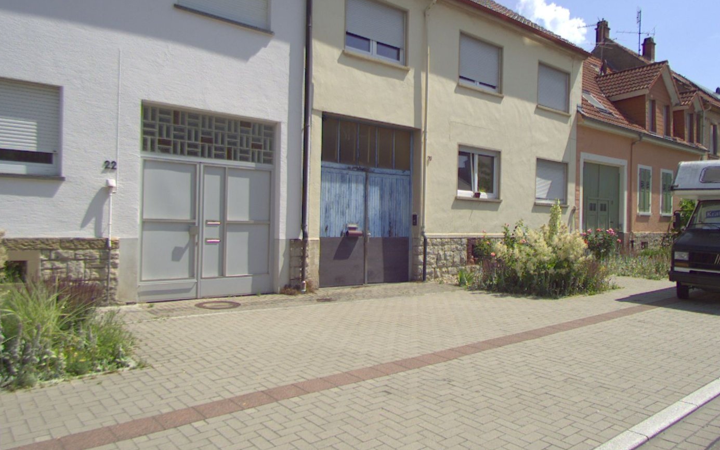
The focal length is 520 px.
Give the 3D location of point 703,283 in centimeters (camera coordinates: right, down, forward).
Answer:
(630, 105, 934)

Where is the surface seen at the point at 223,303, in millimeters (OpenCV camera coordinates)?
(-2316, 1287, 8822)

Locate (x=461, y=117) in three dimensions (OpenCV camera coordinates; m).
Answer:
(2.63, -2.67, 13.24)

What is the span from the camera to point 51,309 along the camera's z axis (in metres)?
5.20

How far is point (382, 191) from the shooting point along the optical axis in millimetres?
12035

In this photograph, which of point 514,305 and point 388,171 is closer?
point 514,305

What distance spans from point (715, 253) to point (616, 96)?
13.3m

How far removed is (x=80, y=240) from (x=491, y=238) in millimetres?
9253

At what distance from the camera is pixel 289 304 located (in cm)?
871

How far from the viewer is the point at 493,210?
46.3 ft

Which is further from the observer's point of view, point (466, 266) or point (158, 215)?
point (466, 266)

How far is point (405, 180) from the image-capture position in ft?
40.9

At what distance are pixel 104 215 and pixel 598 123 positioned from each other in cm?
1527

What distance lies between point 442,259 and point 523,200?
3.75 m

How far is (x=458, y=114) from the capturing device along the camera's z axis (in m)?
13.2

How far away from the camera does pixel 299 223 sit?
10394mm

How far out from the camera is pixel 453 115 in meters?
13.0

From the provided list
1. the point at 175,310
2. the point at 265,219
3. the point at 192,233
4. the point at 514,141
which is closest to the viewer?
the point at 175,310

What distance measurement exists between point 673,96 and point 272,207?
19.0 metres

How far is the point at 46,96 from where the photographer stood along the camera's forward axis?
7815 mm

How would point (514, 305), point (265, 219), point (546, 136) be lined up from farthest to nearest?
point (546, 136), point (265, 219), point (514, 305)

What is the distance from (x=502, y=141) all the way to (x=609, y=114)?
6.25 m

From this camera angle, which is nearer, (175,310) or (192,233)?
(175,310)
